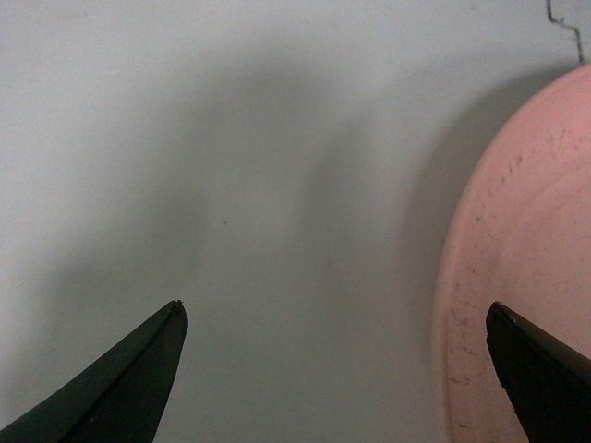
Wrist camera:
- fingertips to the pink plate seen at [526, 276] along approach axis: 0.018 m
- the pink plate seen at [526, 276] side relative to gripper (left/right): right
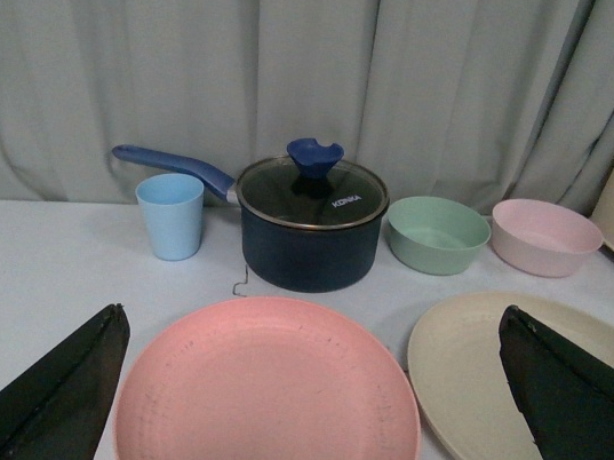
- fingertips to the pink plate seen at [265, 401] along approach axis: 0.170 m
